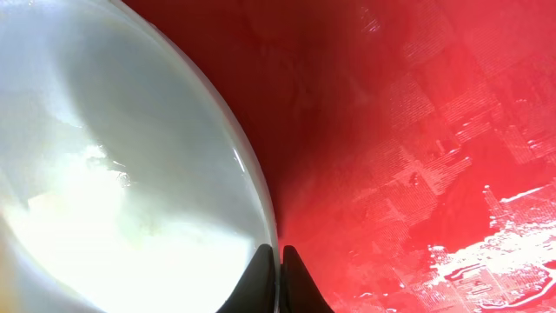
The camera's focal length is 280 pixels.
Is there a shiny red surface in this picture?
Yes, a shiny red surface fills much of the picture.
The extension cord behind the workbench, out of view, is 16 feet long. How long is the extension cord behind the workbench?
16 feet
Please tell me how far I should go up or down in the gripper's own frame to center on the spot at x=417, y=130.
up: 4.5 centimeters
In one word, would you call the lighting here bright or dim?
Bright
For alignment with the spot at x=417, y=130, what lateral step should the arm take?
right: 4.0 centimeters
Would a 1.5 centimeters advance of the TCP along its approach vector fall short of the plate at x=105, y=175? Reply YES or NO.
YES
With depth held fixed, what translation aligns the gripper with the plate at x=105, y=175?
left: 7.1 centimeters and up: 1.5 centimeters
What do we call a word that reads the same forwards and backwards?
A word that reads the same in both directions is called a palindrome.
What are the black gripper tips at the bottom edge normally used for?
They are normally used for grasping and holding objects.
